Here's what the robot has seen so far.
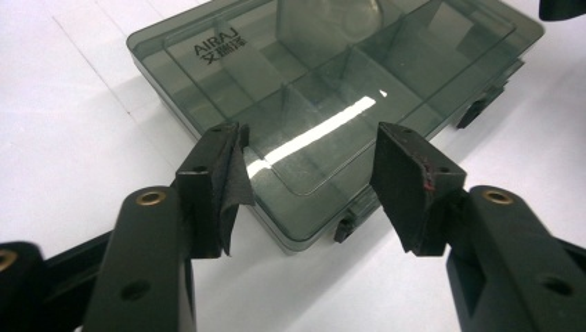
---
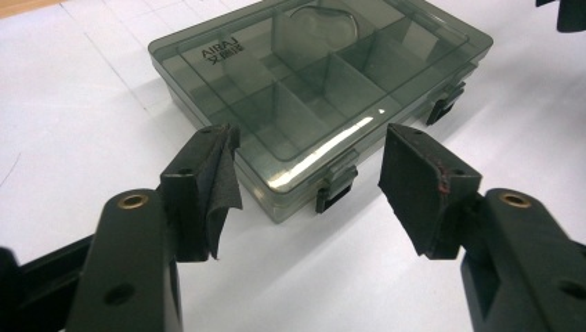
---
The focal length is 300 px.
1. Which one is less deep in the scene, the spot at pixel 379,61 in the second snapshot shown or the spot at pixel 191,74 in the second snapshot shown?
The spot at pixel 191,74 in the second snapshot shown, I think.
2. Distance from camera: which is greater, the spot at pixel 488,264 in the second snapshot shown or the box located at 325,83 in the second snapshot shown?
The box located at 325,83 in the second snapshot shown is the farther one.
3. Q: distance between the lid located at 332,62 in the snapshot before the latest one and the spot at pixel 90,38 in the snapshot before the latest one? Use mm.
Roughly 170mm.
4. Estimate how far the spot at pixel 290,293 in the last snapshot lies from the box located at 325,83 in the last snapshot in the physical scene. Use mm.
roughly 139mm
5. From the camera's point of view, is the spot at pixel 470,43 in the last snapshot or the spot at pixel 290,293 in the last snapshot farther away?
I'd go with the spot at pixel 470,43 in the last snapshot.
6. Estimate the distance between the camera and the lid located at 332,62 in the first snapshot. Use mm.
I'd say 164mm.
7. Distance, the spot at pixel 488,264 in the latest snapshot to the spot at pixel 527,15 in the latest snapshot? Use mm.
Somewhere around 401mm.
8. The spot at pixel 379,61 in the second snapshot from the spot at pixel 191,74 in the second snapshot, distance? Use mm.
Estimated: 134mm.
